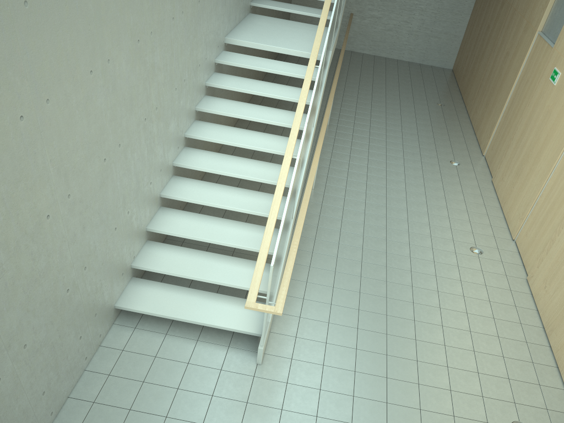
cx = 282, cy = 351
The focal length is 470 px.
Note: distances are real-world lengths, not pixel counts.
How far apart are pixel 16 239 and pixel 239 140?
3.69 m

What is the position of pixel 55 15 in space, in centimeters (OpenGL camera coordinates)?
(-140, 207, -289)

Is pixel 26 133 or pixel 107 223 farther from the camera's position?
pixel 107 223

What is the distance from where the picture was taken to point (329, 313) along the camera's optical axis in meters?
5.25

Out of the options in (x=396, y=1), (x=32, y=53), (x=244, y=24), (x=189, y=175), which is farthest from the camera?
(x=396, y=1)

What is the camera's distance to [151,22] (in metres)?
4.26

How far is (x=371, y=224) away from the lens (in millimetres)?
6701

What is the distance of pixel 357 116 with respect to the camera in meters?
9.64

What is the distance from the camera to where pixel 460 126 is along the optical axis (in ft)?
32.7

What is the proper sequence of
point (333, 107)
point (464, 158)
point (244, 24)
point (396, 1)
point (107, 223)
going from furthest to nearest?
1. point (396, 1)
2. point (333, 107)
3. point (464, 158)
4. point (244, 24)
5. point (107, 223)

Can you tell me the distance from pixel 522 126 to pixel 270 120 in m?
4.17

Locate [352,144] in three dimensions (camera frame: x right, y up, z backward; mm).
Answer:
(1303, 3810, -8613)

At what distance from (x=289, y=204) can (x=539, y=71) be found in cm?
563

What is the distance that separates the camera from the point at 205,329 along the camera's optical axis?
4.85 metres

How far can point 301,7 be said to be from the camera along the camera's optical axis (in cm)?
813

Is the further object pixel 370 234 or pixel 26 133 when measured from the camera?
pixel 370 234

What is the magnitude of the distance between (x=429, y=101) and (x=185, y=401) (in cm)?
1015

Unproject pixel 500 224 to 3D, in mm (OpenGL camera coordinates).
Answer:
(3354, 1939, -7168)

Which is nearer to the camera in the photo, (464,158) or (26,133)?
(26,133)

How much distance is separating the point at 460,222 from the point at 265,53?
251 inches

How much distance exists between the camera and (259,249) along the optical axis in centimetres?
511

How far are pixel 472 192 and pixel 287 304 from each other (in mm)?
4573

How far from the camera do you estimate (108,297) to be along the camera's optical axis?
4.51 metres
